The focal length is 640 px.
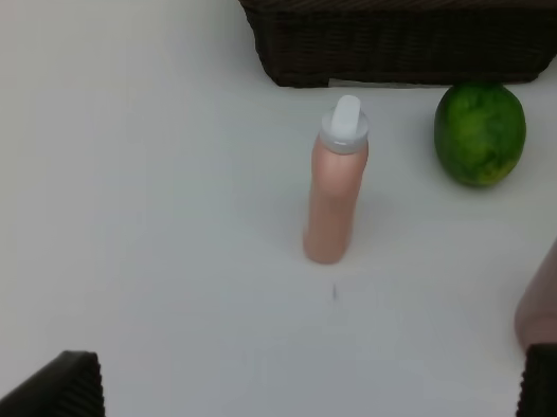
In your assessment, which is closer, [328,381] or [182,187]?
[328,381]

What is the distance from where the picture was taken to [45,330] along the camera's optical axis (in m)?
0.40

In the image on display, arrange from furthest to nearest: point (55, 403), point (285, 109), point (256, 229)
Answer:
1. point (285, 109)
2. point (256, 229)
3. point (55, 403)

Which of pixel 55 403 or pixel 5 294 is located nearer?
pixel 55 403

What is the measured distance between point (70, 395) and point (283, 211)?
35.5 centimetres

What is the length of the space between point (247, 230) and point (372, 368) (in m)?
0.13

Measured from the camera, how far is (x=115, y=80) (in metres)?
0.53

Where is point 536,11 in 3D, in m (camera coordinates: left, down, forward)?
(-0.185, -0.142, 0.462)

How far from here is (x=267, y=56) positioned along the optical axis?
20.19 inches

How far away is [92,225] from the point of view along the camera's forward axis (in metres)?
0.44

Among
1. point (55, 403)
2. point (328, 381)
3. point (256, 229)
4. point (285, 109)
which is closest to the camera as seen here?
point (55, 403)

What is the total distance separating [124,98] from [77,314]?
0.19 meters

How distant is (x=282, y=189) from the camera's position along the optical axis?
1.540 ft

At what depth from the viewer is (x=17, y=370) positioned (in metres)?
0.38

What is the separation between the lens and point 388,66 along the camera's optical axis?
51.6 centimetres

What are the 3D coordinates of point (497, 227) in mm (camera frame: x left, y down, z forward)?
(-157, 13, 458)

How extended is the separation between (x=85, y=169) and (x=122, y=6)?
0.19 m

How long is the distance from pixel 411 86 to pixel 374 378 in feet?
0.86

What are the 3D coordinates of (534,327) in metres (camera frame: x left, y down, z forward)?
(-0.149, 0.069, 0.373)

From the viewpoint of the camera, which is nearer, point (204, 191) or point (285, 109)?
point (204, 191)

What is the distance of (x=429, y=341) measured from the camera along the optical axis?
40.3 centimetres

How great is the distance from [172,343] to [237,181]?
13.3 centimetres

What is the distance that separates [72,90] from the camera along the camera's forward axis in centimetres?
51.8
